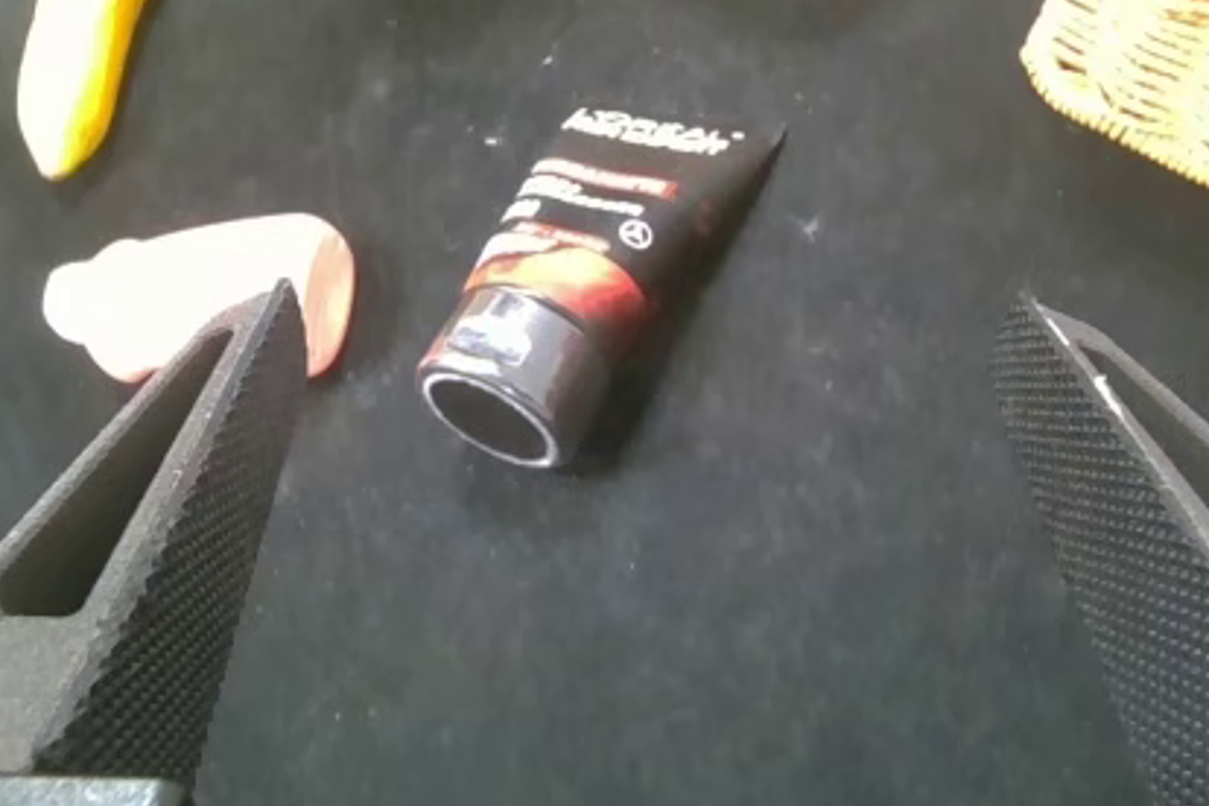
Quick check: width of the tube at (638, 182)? 5.3cm
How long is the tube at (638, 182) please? 11.8cm
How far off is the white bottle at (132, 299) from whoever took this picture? 31.7cm
